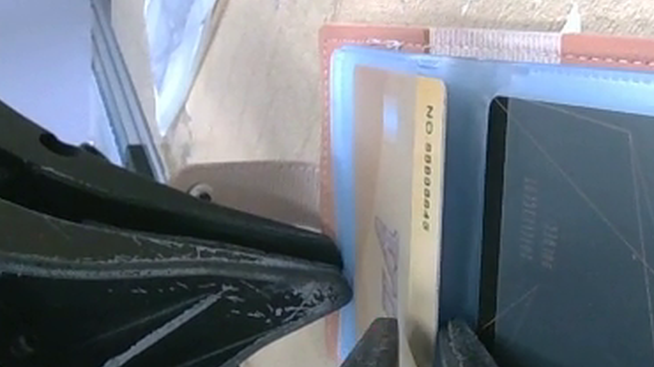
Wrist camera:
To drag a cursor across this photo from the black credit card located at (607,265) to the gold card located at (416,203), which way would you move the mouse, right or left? Left
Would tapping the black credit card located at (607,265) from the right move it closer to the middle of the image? Yes
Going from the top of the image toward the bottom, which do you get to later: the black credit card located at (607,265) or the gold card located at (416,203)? The black credit card
